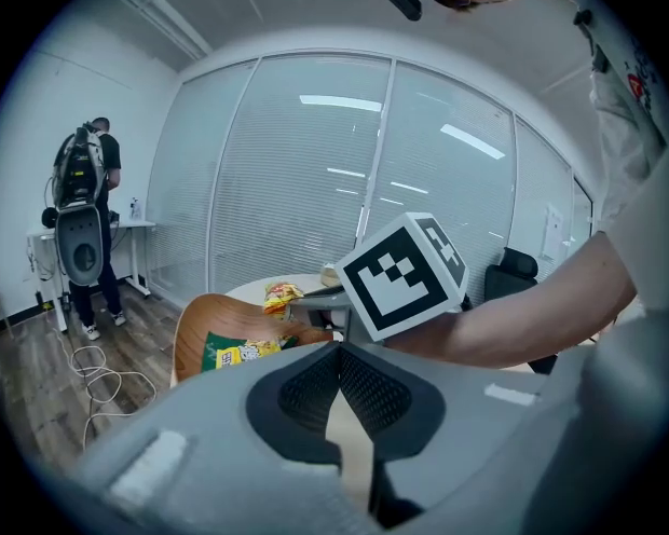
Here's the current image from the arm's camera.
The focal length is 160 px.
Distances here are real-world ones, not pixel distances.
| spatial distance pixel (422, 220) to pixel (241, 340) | 317 mm |
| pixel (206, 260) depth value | 1073 mm |
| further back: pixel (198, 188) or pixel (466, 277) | pixel (198, 188) |
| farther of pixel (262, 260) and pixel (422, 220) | pixel (262, 260) |
